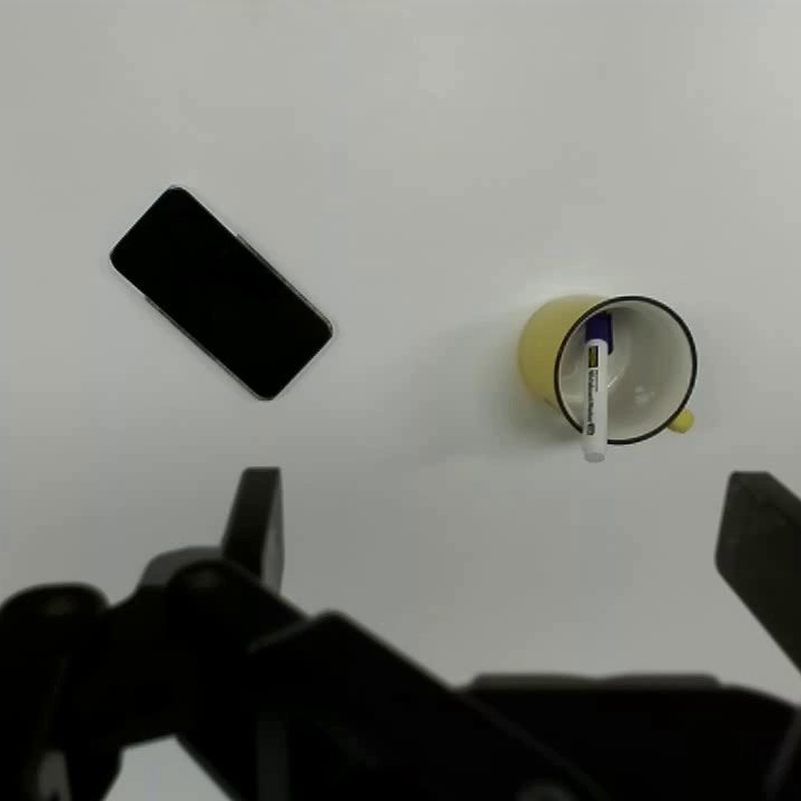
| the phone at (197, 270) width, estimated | 2.9 in |
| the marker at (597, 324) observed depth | 22.1 in |
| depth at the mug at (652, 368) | 22.0 in |
